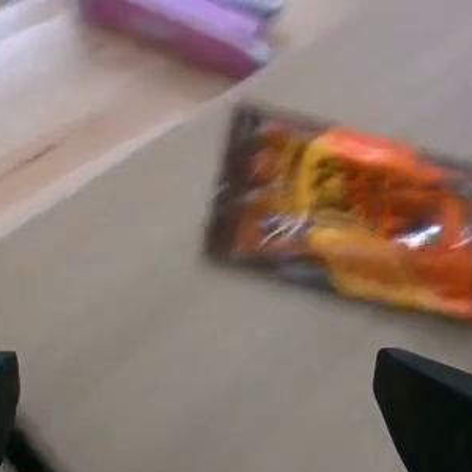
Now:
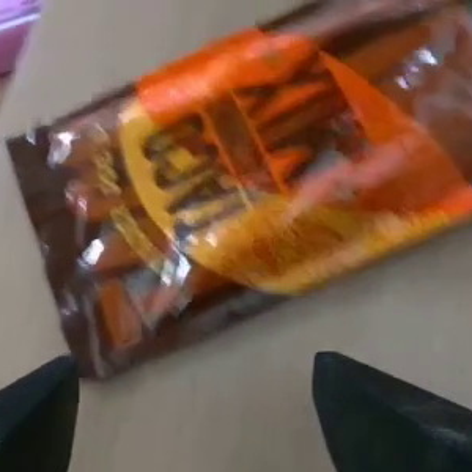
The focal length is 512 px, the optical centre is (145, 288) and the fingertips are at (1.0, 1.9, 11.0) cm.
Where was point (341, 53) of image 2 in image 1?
[454, 195]
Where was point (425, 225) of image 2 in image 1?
[439, 306]
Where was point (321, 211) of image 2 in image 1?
[393, 261]
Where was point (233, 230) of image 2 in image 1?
[341, 237]
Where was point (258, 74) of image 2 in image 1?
[406, 173]
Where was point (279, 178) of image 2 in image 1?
[384, 229]
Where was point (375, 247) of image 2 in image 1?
[407, 300]
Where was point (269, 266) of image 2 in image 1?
[347, 269]
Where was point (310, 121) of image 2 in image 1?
[418, 214]
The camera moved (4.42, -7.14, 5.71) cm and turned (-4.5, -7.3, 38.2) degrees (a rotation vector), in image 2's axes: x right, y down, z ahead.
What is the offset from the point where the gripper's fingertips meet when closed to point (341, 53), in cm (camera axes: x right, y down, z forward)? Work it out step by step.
Same point in image 1: (454, 195)
Lens distortion: small
Corrected for the turn = (454, 195) rotated by (4.5, 7.3, -38.2) degrees = (402, -68)
Parallax in y = -68 - 53 = -121 px
Pixels from centre = -68 - 288 = -356 px
Depth = (focal length * move down - pixels from centre * move ahead) / parallax = (512 * (-7.14) - (-356) * 5.71) / (-121) = (-3655.68 - (-2032.76)) / (-121) = -1622.92 / (-121) = 13.4 cm
Right of the camera = (x - centre x) * depth / focal length = (341 - 145) * 13.4 / 512 = 5.1 cm
Down from the camera = (y - centre y) * depth / focal length = (53 - 288) * 13.4 / 512 = -6.2 cm
Offset = (right, down, depth) - fingertips = (5.1, -6.2, 13.4) - (1.0, 1.9, 11.0) = (4.1, -8.1, 2.4) cm
If I closed now, would that point be between the fingertips? no
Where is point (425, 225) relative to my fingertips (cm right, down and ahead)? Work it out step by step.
Same point in image 1: (439, 306)
Lens distortion: small
Corrected for the turn = (439, 306) rotated by (4.5, 7.3, -38.2) degrees = (461, 42)
Parallax in y = 42 - 225 = -183 px
Pixels from centre = 42 - 288 = -246 px
Depth = (focal length * move down - pixels from centre * move ahead) / parallax = (512 * (-7.14) - (-246) * 5.71) / (-183) = (-3655.68 - (-1404.66)) / (-183) = -2251.02 / (-183) = 12.3 cm
Right of the camera = (x - centre x) * depth / focal length = (425 - 145) * 12.3 / 512 = 6.7 cm
Down from the camera = (y - centre y) * depth / focal length = (225 - 288) * 12.3 / 512 = -1.5 cm
Offset = (right, down, depth) - fingertips = (6.7, -1.5, 12.3) - (1.0, 1.9, 11.0) = (5.7, -3.4, 1.3) cm
If I closed now, would that point be between the fingertips? no
